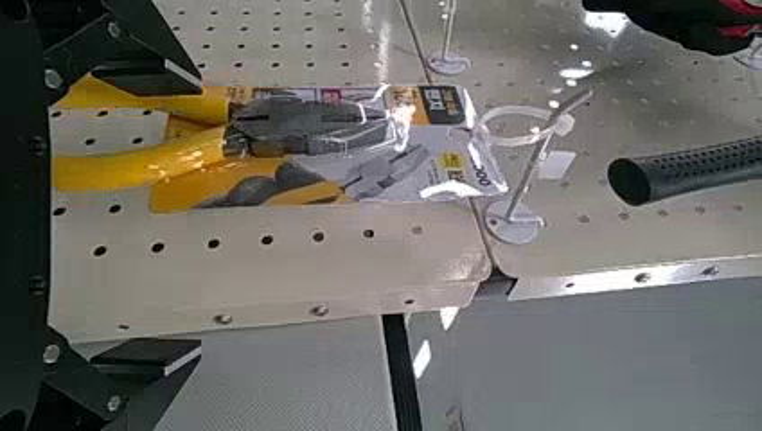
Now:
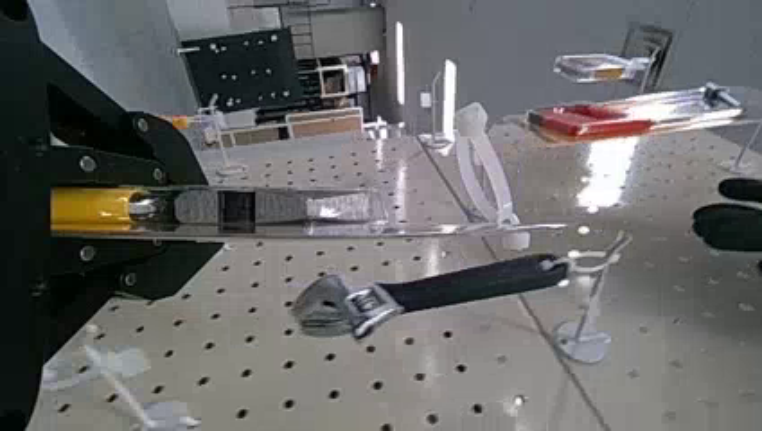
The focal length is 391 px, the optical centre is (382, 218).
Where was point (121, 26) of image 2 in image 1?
out of view
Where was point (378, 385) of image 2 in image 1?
[276, 66]
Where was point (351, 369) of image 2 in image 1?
[257, 54]
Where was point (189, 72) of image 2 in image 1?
out of view
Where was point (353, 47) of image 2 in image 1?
out of view
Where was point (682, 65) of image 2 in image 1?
out of view
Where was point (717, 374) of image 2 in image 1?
[538, 91]
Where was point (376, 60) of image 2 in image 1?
out of view
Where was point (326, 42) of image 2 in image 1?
out of view
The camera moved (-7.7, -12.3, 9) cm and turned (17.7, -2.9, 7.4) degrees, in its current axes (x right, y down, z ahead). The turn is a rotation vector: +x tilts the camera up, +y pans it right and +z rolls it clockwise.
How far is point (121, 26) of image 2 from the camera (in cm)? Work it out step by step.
Match in image 1: out of view, so can't triangulate
Depth ≈ 269.1 cm
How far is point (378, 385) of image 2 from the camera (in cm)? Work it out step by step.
Match in image 1: (276, 66)
Lens distortion: small
Without the rotation = (276, 66) rotated by (-17.7, 2.9, -7.4) degrees = (293, 207)
Shift in y = 207 - 385 = -178 px
Pixels from centre = 207 - 218 = -11 px
Depth = (focal length * move down - pixels from centre * move ahead) / shift = (391 * (-12.3) - (-11) * 9) / (-178) = (-4809.3 - (-99)) / (-178) = -4710.3 / (-178) = 26.5 cm
